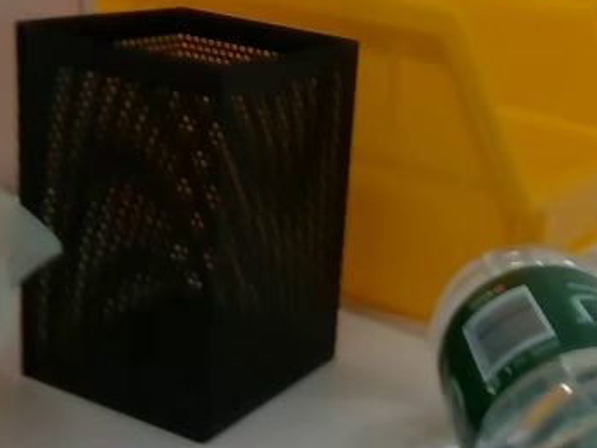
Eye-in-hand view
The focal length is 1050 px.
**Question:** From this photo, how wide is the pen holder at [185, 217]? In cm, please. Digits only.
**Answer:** 9.0

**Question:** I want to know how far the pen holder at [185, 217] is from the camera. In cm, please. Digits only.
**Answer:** 28.6

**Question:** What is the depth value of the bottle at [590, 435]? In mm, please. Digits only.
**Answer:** 222

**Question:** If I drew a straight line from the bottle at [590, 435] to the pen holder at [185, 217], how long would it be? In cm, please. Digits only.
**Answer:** 12.7

